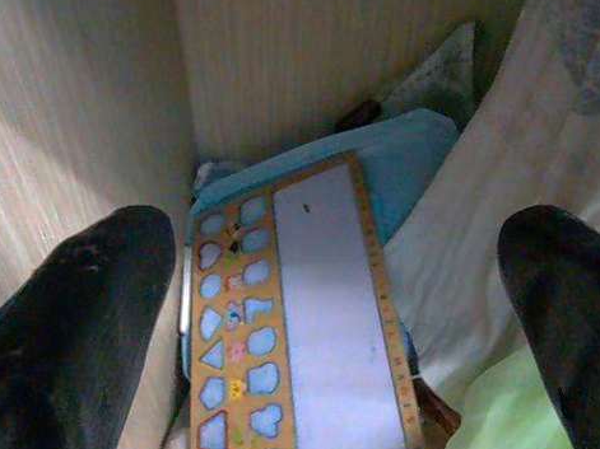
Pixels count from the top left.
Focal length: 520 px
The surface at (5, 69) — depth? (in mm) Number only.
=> 235
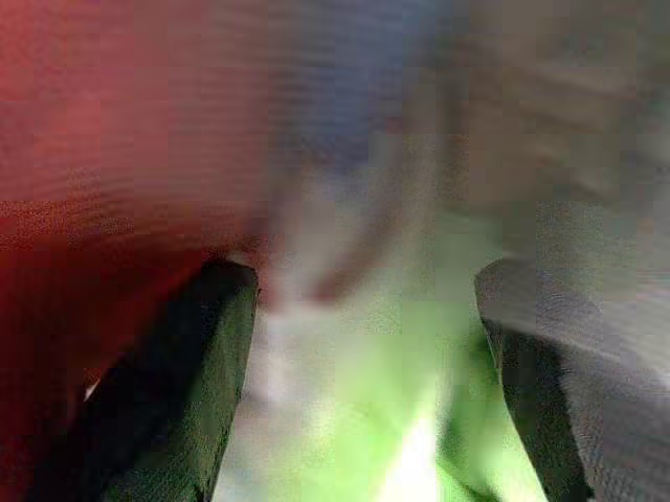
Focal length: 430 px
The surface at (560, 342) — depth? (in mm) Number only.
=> 66
